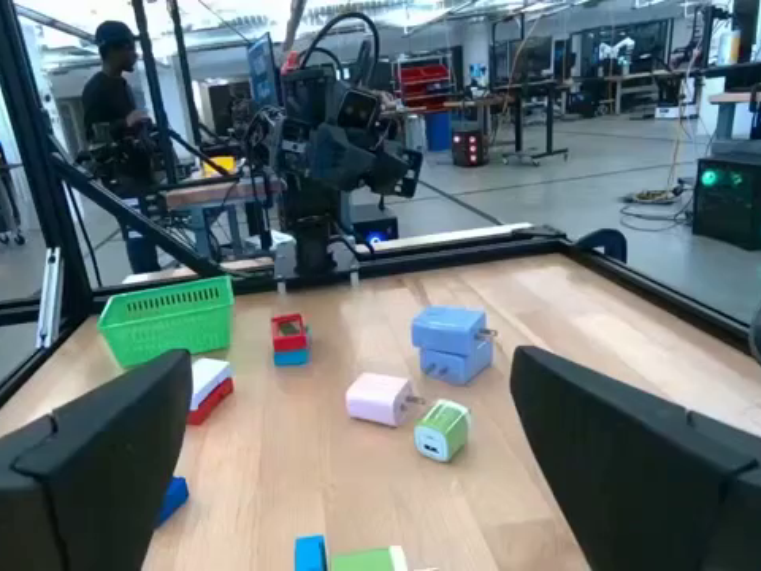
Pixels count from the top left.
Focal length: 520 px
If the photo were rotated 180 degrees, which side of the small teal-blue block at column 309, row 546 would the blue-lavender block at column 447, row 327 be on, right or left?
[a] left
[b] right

[a] left

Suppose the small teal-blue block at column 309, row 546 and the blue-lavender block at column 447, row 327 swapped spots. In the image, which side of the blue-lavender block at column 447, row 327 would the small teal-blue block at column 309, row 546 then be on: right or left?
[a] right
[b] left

[a] right

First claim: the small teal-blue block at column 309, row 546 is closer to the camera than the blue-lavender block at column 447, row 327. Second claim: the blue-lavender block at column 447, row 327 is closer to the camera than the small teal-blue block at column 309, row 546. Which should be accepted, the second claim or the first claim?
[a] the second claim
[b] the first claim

[b] the first claim

